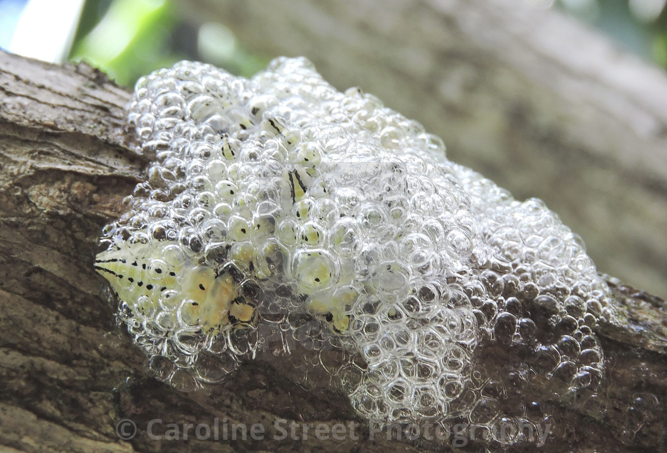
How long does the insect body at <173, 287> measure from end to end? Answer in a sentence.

The longest measurement of the insect body at <173, 287> is around 0.5 in.

